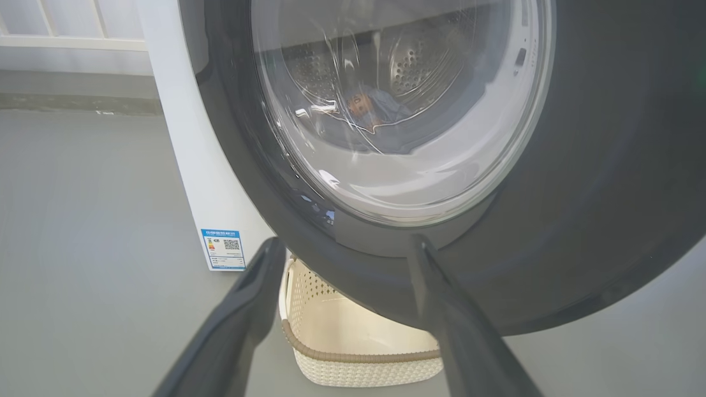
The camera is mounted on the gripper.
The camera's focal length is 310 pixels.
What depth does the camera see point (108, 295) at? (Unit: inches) 22.2
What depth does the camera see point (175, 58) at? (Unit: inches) 14.8
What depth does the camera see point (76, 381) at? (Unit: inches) 17.6
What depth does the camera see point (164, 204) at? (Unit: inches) 30.1
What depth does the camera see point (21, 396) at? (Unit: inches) 16.6
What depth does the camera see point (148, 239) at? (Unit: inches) 26.7
